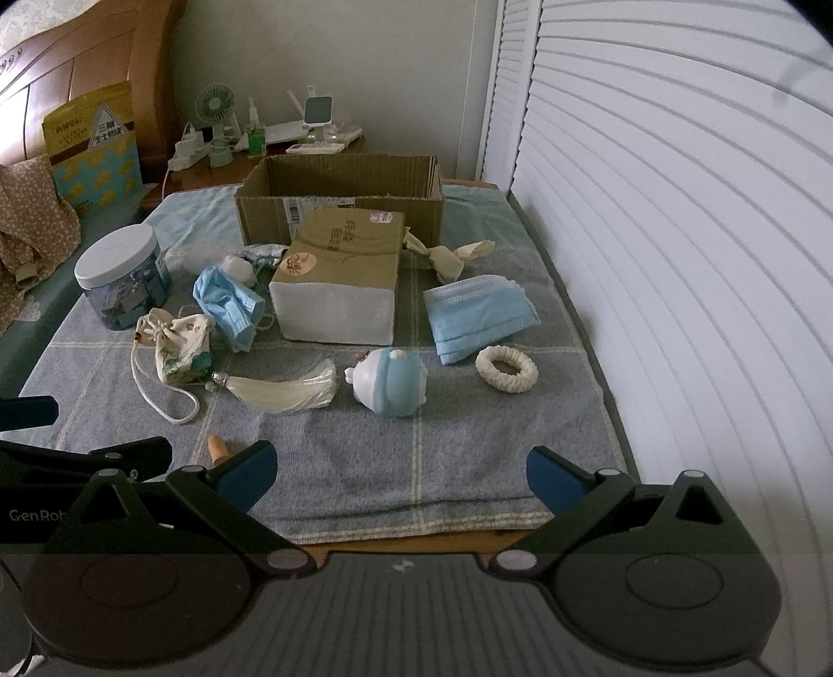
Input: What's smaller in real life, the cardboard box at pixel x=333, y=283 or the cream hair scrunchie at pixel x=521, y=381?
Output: The cream hair scrunchie
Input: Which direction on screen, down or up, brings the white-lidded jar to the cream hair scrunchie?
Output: Down
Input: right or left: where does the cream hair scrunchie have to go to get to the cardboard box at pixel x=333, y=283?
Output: Left
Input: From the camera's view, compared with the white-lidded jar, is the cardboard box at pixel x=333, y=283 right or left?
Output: Right
